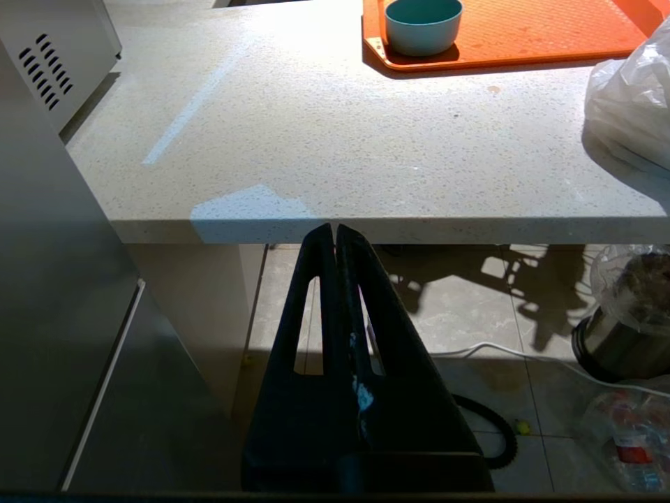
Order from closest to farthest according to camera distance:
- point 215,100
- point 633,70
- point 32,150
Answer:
1. point 32,150
2. point 633,70
3. point 215,100

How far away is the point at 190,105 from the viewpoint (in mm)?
686

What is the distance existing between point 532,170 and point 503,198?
56mm

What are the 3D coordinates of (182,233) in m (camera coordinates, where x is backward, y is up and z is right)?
(-0.522, 0.021, -0.180)

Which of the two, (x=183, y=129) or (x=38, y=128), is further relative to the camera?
(x=183, y=129)

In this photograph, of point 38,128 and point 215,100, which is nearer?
point 38,128

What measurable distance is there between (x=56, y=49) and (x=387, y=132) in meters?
0.43

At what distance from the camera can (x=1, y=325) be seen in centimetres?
30.0

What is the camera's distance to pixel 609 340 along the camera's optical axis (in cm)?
107.4

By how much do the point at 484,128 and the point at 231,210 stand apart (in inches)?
12.43

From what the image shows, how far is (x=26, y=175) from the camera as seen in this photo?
1.084 ft

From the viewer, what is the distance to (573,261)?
1.43 metres

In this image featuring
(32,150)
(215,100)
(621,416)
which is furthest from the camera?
(621,416)

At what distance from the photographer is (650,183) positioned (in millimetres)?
466

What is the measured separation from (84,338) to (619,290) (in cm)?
105.4

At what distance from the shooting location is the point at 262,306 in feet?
4.54

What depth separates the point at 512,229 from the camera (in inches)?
18.18

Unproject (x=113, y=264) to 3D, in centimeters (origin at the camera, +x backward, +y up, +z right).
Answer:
(-45.0, -1.3, -22.9)

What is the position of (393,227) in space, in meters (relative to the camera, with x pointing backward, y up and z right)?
(-0.478, 0.025, 0.060)

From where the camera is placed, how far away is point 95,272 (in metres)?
0.42

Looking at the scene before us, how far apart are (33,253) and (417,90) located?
50.9 centimetres

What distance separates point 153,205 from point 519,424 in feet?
3.25
